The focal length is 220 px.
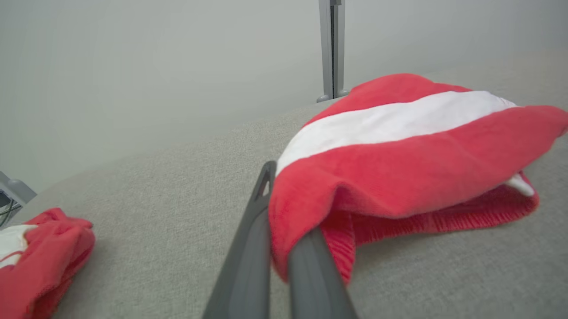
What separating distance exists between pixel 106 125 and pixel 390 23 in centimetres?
80.5

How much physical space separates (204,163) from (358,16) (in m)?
0.538

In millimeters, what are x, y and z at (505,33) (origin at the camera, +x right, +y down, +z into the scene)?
(710, -391, 652)

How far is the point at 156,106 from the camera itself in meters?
0.564

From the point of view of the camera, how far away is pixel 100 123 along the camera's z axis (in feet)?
1.820

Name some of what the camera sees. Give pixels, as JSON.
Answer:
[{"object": "red cloth", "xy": [399, 150]}]

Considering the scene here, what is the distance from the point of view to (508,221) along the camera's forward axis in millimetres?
150

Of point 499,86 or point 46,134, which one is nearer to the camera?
point 499,86

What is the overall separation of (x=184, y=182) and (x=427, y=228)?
239 mm

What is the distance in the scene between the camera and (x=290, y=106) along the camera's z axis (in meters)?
0.644

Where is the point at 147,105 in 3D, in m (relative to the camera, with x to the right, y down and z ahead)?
(-0.357, -0.129, 0.557)

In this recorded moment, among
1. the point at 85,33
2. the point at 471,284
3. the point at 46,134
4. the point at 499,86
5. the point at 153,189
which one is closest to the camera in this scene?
the point at 471,284

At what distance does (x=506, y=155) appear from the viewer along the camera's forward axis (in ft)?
0.421

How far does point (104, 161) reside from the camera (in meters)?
0.616

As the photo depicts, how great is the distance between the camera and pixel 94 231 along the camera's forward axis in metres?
0.213

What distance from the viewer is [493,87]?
302 millimetres

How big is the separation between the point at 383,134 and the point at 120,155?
72.3 centimetres
